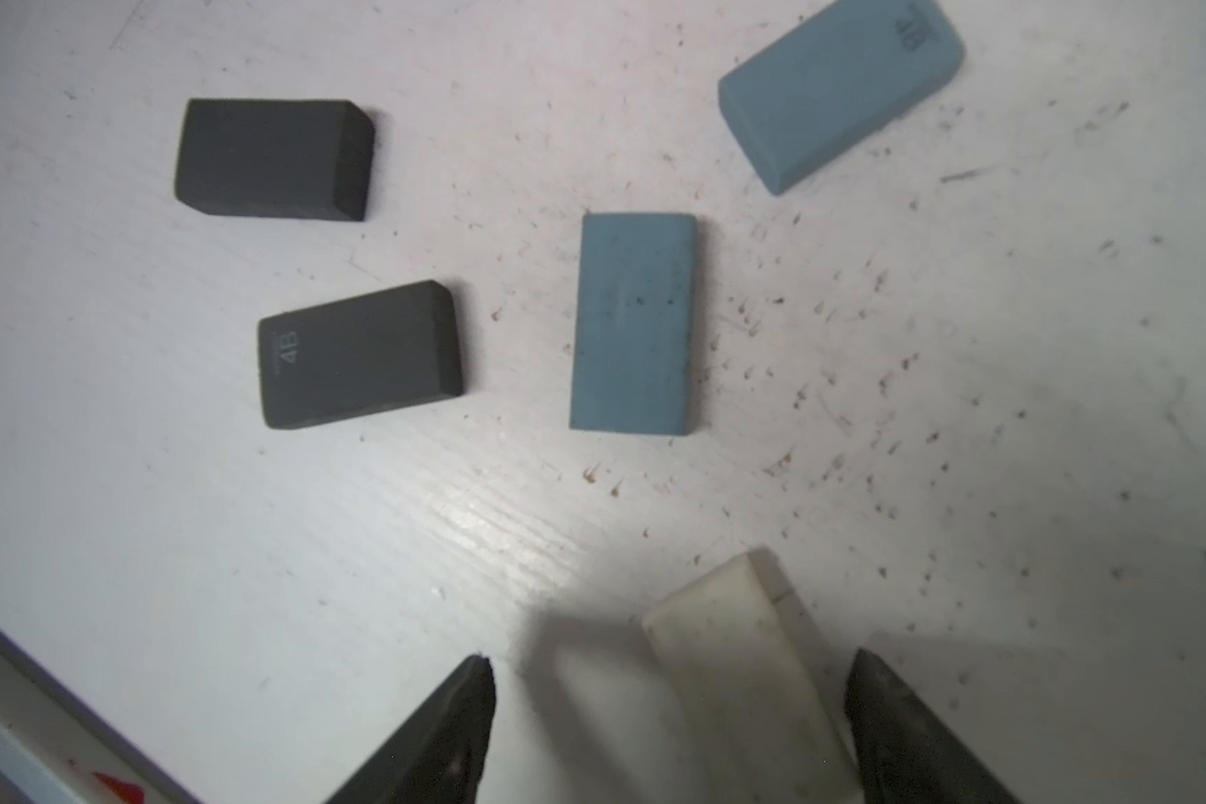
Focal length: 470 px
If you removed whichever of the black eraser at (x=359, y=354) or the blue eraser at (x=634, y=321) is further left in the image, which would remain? The blue eraser
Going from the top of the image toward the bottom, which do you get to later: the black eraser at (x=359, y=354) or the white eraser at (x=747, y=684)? The white eraser
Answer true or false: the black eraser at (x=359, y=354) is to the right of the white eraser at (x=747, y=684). False
